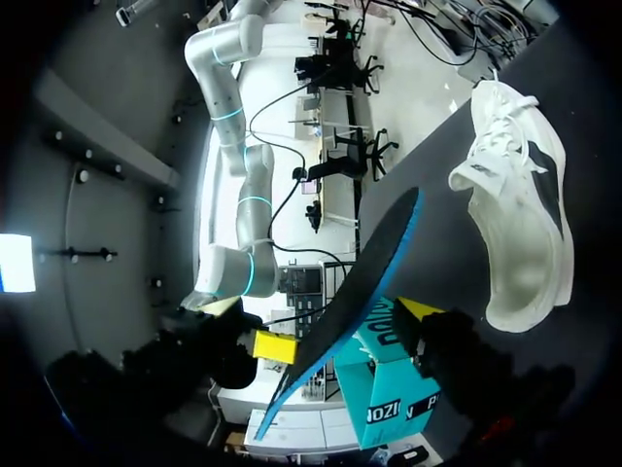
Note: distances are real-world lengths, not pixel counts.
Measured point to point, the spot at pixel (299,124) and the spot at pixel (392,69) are 184.2 centimeters apart.
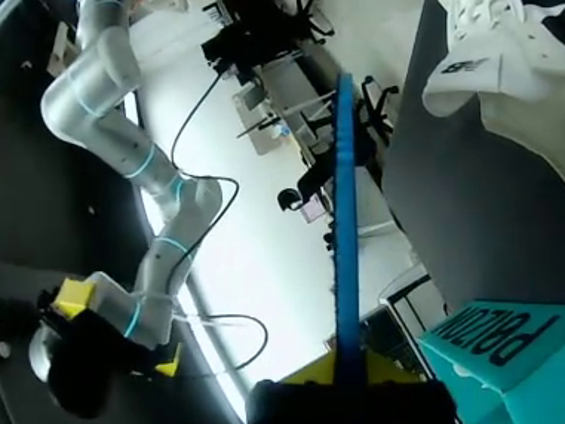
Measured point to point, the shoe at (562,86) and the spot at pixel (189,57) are 490.7 centimeters apart.
